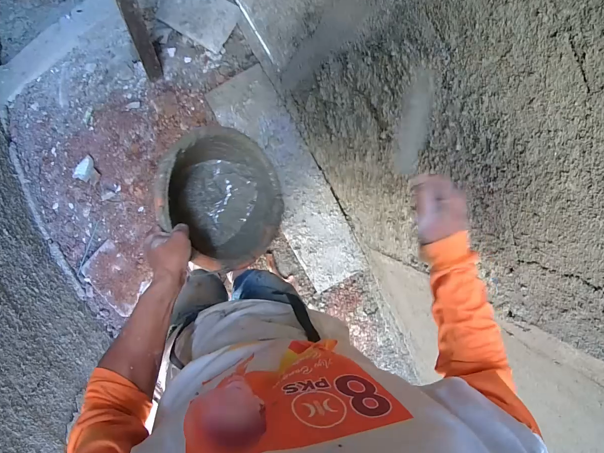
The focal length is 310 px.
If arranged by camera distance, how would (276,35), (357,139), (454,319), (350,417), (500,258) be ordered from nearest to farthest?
(350,417) → (454,319) → (500,258) → (357,139) → (276,35)

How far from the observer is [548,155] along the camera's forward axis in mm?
303

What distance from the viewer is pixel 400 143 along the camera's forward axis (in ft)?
2.040

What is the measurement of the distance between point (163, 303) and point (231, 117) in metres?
0.919

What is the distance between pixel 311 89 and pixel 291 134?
0.319 metres

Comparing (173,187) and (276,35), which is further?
(276,35)

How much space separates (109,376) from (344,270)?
109.7 centimetres

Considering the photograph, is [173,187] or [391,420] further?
[173,187]

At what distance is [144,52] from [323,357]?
1.126 meters

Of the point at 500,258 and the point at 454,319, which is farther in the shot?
the point at 500,258

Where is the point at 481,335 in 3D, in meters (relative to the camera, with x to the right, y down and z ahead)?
(0.234, 0.139, 0.332)

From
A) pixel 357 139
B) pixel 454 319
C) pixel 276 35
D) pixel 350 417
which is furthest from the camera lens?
pixel 276 35

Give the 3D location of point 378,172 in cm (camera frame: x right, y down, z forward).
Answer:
(20.1, -14.5, 78.6)

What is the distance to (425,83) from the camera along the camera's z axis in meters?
0.451

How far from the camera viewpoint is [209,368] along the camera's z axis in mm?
311

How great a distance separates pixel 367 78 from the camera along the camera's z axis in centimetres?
59.1

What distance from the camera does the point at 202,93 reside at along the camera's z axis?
1084 millimetres

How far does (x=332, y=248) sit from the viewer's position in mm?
1268

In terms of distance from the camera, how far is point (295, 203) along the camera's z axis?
1.222 m

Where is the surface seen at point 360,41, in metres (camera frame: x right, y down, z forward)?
(0.114, -0.379, 0.535)

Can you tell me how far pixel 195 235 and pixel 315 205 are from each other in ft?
2.318

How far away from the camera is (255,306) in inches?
21.33

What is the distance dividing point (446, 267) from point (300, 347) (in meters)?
0.206
